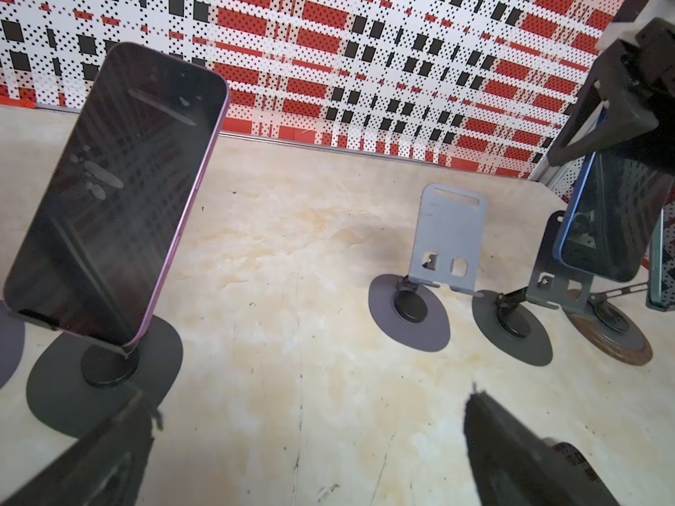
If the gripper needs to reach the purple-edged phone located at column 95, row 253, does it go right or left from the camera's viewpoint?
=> left
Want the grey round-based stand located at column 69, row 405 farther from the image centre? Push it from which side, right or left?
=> right
